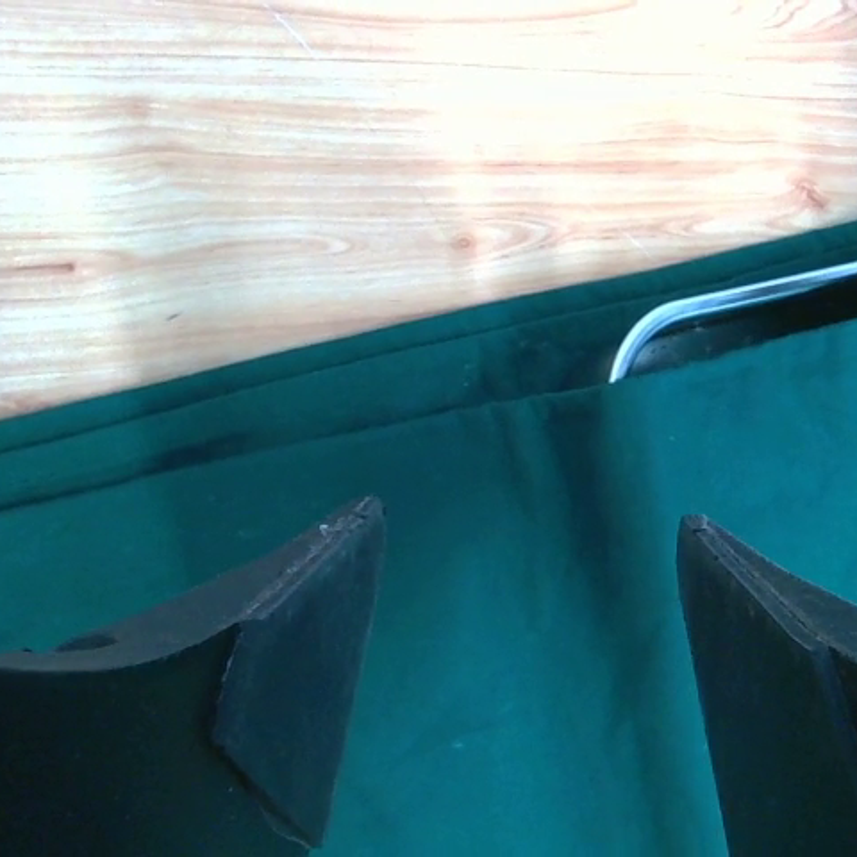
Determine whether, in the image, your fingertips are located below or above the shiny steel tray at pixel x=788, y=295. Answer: below
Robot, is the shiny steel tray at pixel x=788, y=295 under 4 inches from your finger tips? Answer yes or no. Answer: no
